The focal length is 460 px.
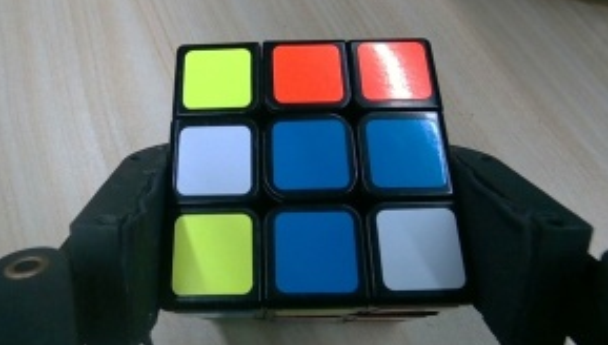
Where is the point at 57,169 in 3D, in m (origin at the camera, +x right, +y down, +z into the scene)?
(-0.083, -0.001, 0.147)

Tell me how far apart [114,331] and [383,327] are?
0.087 meters

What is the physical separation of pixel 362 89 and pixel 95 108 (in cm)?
11.2

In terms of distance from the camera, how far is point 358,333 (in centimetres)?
13.3

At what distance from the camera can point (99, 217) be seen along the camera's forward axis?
0.063 meters

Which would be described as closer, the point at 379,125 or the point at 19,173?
the point at 379,125

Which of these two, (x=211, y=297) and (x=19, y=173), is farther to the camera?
(x=19, y=173)

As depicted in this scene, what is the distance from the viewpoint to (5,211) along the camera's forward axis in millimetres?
141

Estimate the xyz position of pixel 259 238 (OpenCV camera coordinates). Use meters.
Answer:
(-0.007, 0.011, 0.074)

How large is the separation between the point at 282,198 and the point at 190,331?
75 millimetres

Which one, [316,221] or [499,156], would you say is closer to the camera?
[316,221]

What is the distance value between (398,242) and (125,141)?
11.0cm

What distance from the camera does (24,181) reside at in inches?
5.70

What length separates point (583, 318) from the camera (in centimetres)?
6.9

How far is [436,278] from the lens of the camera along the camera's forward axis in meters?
0.073

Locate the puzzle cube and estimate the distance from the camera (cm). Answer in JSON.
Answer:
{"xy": [314, 171], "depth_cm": 7.7}

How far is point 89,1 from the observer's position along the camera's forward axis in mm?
173

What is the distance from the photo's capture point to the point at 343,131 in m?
0.080
